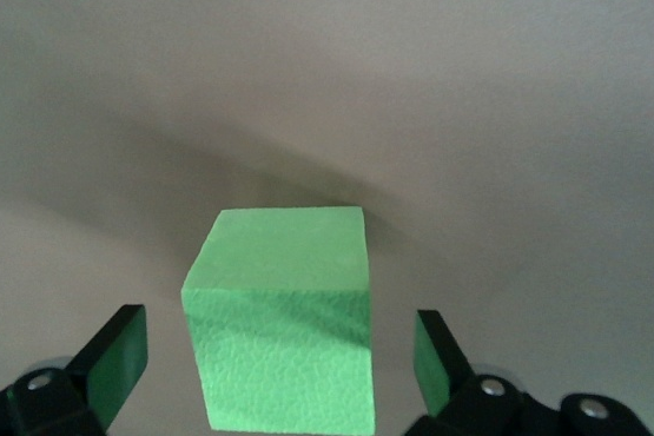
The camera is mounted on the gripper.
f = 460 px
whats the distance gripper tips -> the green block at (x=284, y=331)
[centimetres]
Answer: 2.7 centimetres
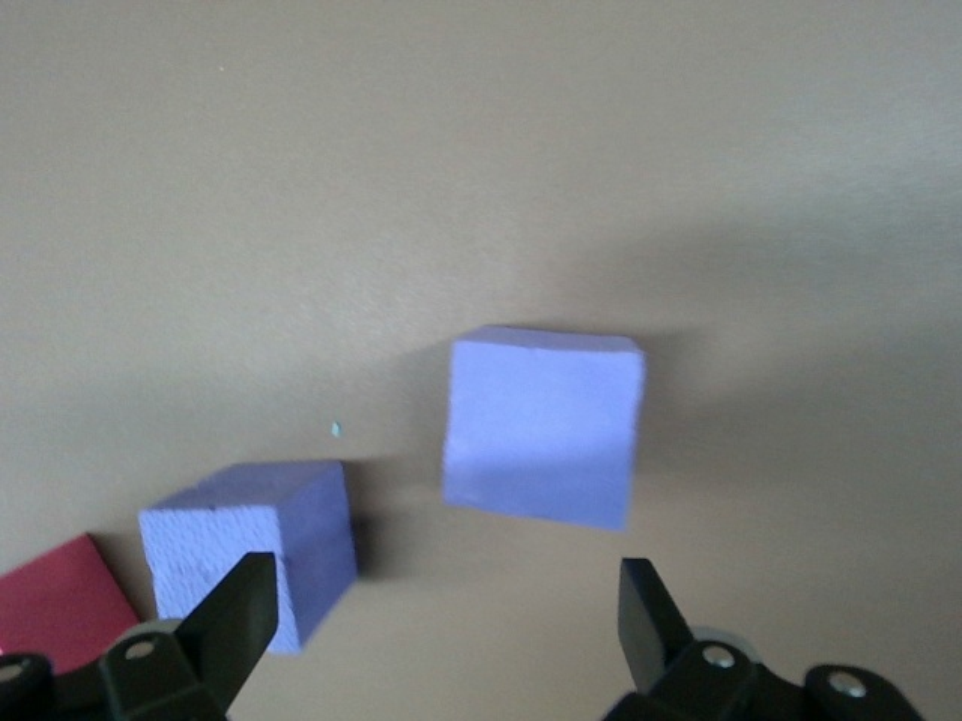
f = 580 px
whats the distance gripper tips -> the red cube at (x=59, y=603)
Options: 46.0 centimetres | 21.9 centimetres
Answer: 21.9 centimetres
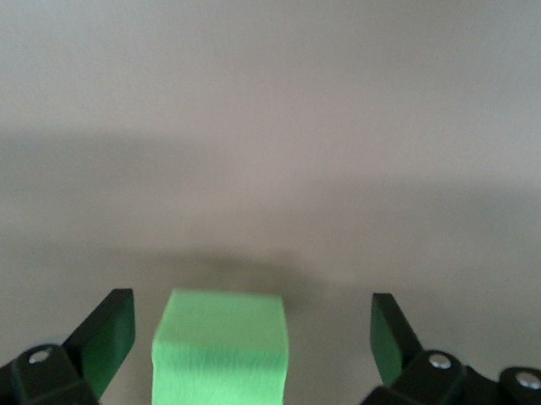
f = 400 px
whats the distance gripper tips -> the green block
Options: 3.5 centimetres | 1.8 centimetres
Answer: 1.8 centimetres
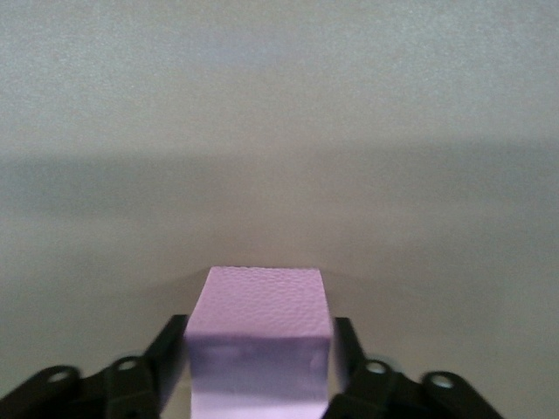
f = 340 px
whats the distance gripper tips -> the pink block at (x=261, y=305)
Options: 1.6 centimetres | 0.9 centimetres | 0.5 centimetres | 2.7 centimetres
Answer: 2.7 centimetres
